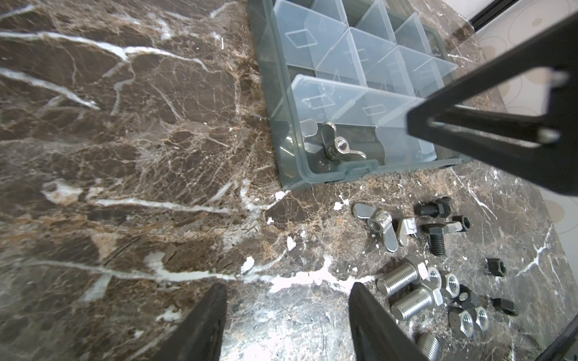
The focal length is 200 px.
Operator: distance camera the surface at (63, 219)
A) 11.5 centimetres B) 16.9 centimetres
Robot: A) 11.5 centimetres
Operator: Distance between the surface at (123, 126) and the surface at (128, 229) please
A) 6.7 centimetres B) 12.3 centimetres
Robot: A) 6.7 centimetres
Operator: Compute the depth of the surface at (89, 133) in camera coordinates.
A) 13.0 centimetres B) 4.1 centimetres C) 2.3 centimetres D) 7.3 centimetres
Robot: A) 13.0 centimetres
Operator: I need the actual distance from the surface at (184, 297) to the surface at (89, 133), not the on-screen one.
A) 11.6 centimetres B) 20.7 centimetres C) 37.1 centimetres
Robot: A) 11.6 centimetres
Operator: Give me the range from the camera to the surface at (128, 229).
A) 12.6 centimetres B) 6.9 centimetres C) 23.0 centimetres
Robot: A) 12.6 centimetres
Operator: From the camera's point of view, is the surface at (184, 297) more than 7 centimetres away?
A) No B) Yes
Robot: B) Yes
